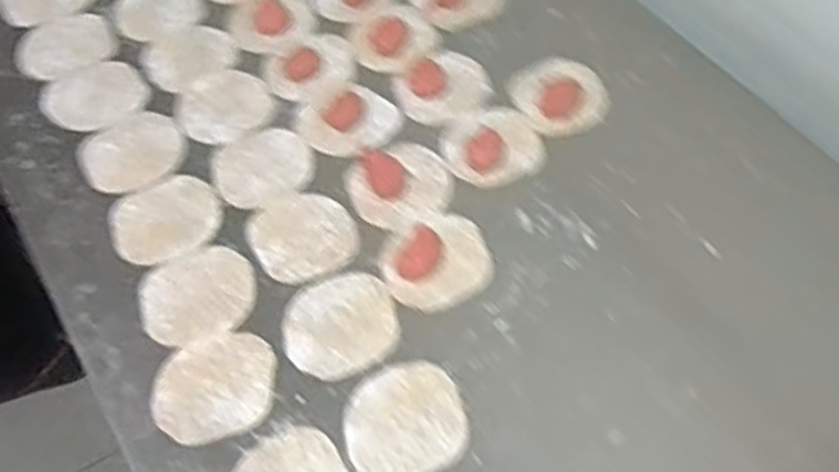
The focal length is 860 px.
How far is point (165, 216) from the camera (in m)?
0.715
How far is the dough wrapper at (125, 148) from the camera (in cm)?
75.1
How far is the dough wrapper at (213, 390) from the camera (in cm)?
62.1
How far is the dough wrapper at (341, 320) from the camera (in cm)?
65.0
